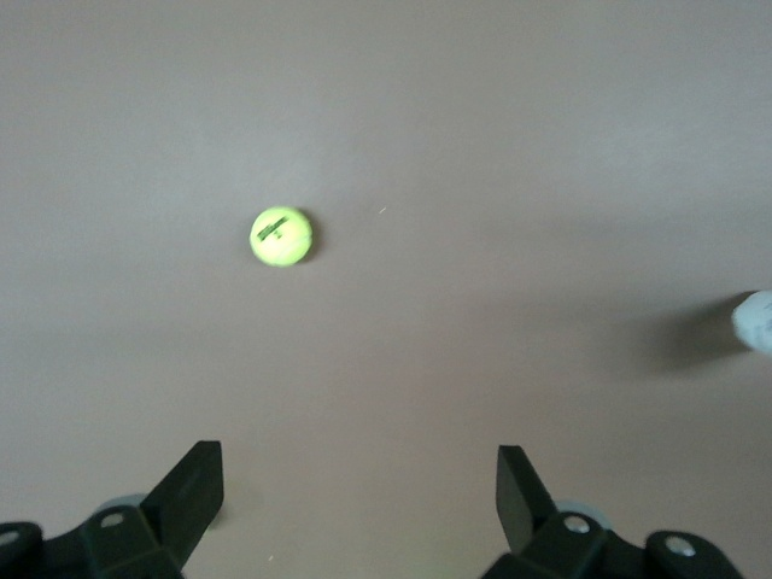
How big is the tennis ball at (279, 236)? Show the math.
True size ≈ 7.0 cm
Opposite edges: (250, 236), (311, 236)
Apparent size = 311 - 250 = 61 px
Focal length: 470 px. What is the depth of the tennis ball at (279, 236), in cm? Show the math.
Distance from the camera = focal length * true size / apparent size = 470 * 7.0 / 61 = 53.9 cm
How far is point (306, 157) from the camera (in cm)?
56.8
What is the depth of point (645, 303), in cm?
57.4
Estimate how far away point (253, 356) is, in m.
0.624
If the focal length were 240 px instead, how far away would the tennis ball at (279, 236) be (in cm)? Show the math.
Distance from the camera = focal length * true size / apparent size = 240 * 7.0 / 61 = 27.5 cm
